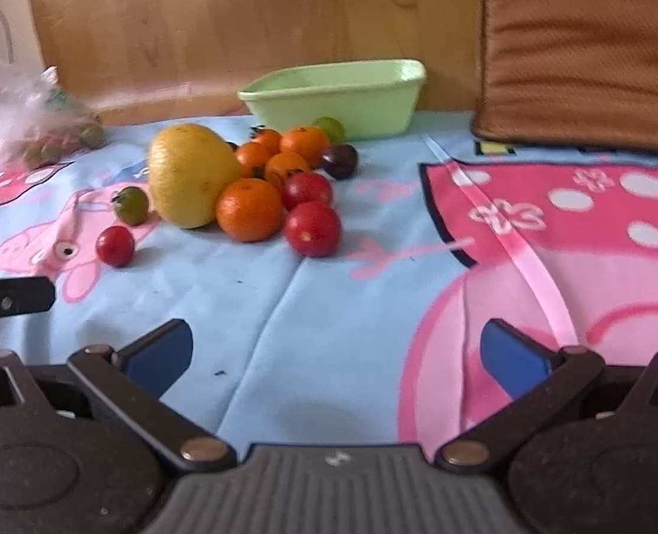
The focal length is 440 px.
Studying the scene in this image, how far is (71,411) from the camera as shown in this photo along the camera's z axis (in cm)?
7.9

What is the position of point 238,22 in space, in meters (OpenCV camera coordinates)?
(-0.118, -0.308, 0.494)

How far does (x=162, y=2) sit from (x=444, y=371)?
595 millimetres

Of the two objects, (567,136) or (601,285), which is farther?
(567,136)

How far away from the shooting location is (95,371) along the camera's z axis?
3.09 inches

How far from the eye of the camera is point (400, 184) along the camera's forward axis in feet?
0.936

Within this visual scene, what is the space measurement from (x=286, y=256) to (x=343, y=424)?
0.109m

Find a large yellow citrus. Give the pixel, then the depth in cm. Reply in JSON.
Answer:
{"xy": [191, 175], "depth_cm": 24.0}

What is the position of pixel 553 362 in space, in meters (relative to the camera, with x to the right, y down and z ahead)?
(0.051, 0.023, 0.091)

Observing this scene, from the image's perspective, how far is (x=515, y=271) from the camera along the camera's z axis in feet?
0.630

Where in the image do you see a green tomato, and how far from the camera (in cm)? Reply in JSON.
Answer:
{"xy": [130, 205], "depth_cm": 28.0}

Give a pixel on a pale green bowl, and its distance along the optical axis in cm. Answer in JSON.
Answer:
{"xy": [339, 98], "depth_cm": 34.7}

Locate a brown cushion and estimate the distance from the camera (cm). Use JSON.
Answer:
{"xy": [625, 45], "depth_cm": 35.1}

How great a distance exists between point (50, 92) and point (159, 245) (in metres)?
0.402

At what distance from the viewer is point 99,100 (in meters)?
0.640

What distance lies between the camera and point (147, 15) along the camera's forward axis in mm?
521

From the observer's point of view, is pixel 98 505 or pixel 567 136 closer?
pixel 98 505

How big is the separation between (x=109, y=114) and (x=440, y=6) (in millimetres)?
516

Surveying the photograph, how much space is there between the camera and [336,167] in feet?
0.976

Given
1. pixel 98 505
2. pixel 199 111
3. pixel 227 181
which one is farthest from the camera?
pixel 199 111

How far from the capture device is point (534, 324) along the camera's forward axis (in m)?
0.165
